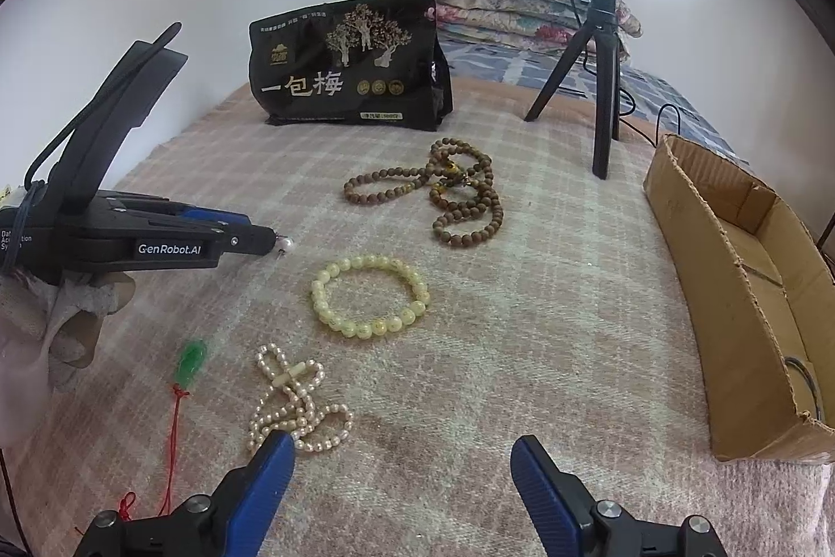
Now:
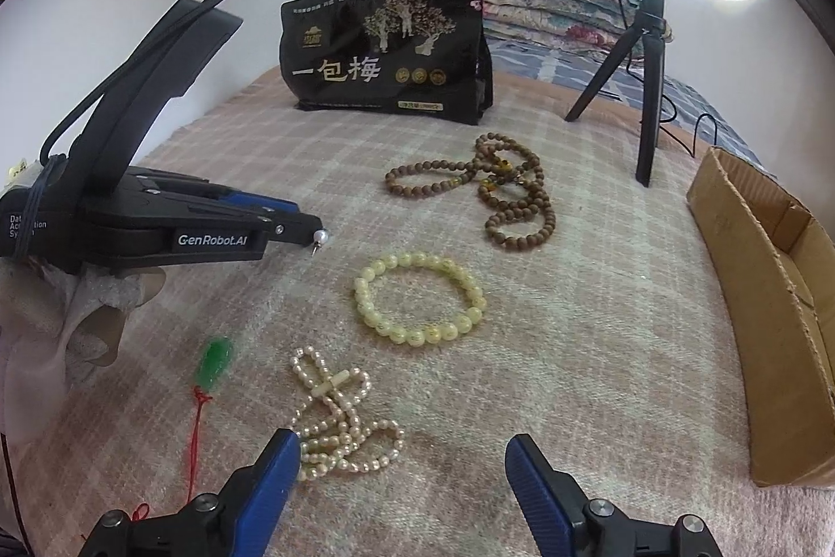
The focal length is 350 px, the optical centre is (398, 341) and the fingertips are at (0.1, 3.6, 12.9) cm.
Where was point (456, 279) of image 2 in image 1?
[403, 277]
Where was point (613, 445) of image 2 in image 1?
[556, 422]
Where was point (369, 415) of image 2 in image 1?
[323, 401]
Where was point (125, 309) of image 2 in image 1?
[99, 314]
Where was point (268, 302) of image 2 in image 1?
[237, 307]
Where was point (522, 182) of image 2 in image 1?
[470, 183]
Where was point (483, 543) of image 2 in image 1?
[427, 514]
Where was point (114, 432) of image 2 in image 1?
[103, 431]
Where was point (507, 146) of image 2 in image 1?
[460, 150]
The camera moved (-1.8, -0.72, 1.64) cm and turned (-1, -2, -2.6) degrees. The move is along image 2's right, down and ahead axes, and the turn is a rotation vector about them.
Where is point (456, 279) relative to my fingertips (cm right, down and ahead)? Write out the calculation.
Match in image 1: (403, 277)
Lens distortion: small
Corrected for the turn = (403, 277) rotated by (1, 2, 2.6) degrees = (418, 271)
Disparity in x = 418 − 456 = -38 px
Pixels from centre = 418 − 398 = 20 px
Depth = (focal length × move right − pixels from centre × move ahead) / disparity = (350 × (-1.8) − 20 × 1.64) / (-38) = (-630 − 32.8) / (-38) = -662.8 / (-38) = 17.4 cm
Right of the camera = (x − centre x) × depth / focal length = (456 − 398) × 17.4 / 350 = 2.9 cm
Down from the camera = (y − centre y) × depth / focal length = (279 − 341) × 17.4 / 350 = -3.1 cm
Offset = (right, down, depth) − fingertips = (2.9, -3.1, 17.4) − (0.1, 3.6, 12.9) = (2.8, -6.7, 4.5) cm
Between the fingers? no
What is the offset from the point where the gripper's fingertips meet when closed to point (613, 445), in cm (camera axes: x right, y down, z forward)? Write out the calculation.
Match in image 1: (556, 422)
Lens distortion: too large to triangulate
Depth ≈ 12.2 cm
Right of the camera ≈ 9.0 cm
Down from the camera ≈ 4.4 cm
Offset = (right, down, depth) − fingertips = (9.0, 4.4, 12.2) − (0.1, 3.6, 12.9) = (8.9, 0.8, -0.7) cm
Between the fingers? no
